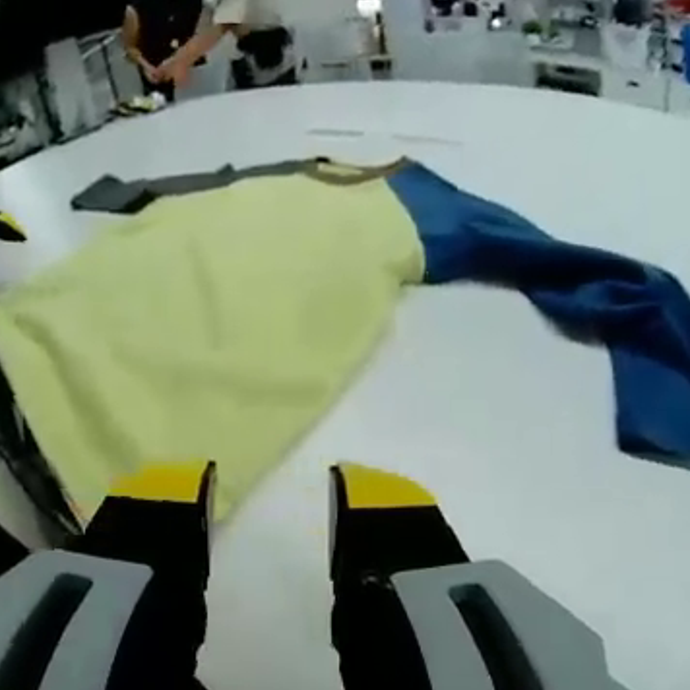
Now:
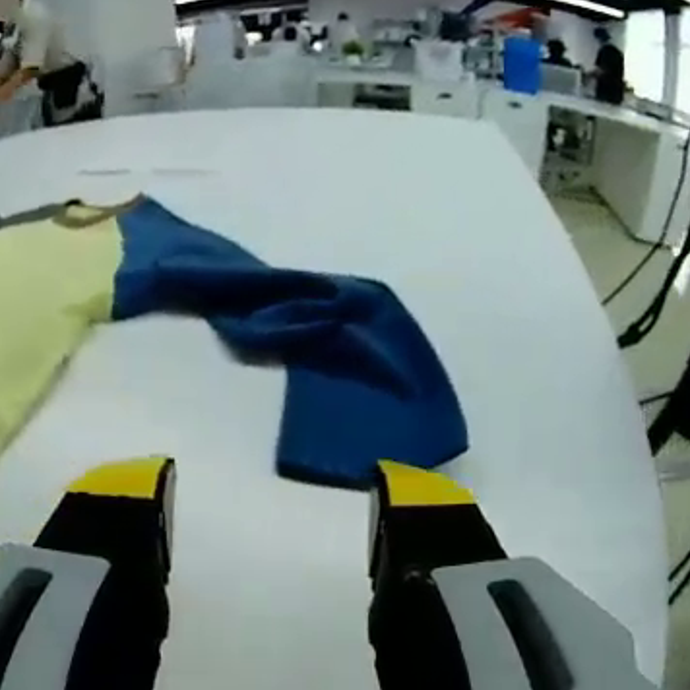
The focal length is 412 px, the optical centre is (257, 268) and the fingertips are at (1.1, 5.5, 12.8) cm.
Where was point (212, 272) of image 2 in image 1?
[532, 243]
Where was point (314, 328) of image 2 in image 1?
[636, 310]
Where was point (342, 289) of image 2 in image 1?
[648, 275]
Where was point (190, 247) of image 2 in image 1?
[482, 215]
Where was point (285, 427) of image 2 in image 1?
[619, 405]
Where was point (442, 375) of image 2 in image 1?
out of view
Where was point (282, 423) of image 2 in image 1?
[615, 401]
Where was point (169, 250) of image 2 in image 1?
[466, 217]
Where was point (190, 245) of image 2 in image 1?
[481, 213]
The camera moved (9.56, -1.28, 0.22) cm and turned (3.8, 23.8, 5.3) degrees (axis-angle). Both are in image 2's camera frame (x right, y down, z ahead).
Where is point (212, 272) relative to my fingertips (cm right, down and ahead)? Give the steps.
Match in image 1: (532, 243)
Lens distortion: too large to triangulate
Depth: about 26.9 cm
Right of the camera = (x - centre x) * depth / focal length = (212 - 257) * 26.9 / 412 = -2.9 cm
Down from the camera = (y - centre y) * depth / focal length = (272 - 268) * 26.9 / 412 = 0.3 cm
Offset = (right, down, depth) - fingertips = (-2.9, 0.3, 26.9) - (1.1, 5.5, 12.8) = (-4.0, -5.2, 14.1) cm
Would closing now pinch that exact spot? no
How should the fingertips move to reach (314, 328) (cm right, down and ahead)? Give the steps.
Match in image 1: (636, 310)
Lens distortion: too large to triangulate
Depth: about 21.9 cm
Right of the camera = (x - centre x) * depth / focal length = (314 - 257) * 21.9 / 412 = 3.0 cm
Down from the camera = (y - centre y) * depth / focal length = (328 - 268) * 21.9 / 412 = 3.2 cm
Offset = (right, down, depth) - fingertips = (3.0, 3.2, 21.9) - (1.1, 5.5, 12.8) = (1.9, -2.3, 9.1) cm
Would closing now pinch that exact spot? no
